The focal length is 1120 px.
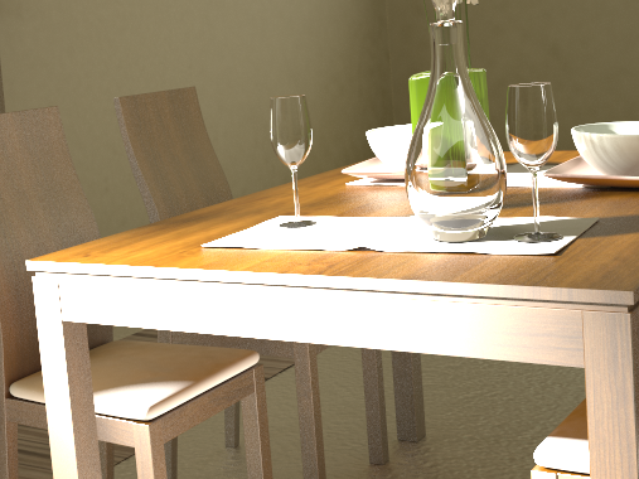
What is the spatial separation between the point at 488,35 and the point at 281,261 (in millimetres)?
6267

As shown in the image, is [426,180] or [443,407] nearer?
[426,180]

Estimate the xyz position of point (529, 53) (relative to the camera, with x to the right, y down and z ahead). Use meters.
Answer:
(1.41, -1.25, 7.58)

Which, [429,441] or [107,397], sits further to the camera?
[429,441]

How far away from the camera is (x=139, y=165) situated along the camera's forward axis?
108 inches

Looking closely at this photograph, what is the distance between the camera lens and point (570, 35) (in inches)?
292

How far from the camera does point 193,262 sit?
1750 mm

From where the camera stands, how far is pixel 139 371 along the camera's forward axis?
226 cm

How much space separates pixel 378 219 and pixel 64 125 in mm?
3380

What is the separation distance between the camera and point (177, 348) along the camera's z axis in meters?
2.42

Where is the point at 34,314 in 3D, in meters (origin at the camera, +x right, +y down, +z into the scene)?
(-0.60, 0.16, 2.34)

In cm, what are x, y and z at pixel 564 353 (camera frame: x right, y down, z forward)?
(31, 14, 145)

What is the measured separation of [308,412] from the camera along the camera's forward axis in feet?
8.62

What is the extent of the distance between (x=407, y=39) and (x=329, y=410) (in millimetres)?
4978

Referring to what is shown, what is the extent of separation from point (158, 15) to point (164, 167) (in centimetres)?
305

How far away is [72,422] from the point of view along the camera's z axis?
74.6 inches

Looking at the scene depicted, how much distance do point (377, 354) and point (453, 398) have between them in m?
0.61

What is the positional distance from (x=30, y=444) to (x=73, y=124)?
220 cm

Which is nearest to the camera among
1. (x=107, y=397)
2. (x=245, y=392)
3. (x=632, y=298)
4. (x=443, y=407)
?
(x=632, y=298)

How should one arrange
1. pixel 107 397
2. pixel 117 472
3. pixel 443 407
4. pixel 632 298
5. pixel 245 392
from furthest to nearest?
pixel 443 407 → pixel 117 472 → pixel 245 392 → pixel 107 397 → pixel 632 298

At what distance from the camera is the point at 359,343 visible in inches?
62.7

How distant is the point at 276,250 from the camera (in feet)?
5.92

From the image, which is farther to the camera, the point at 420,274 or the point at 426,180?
the point at 426,180
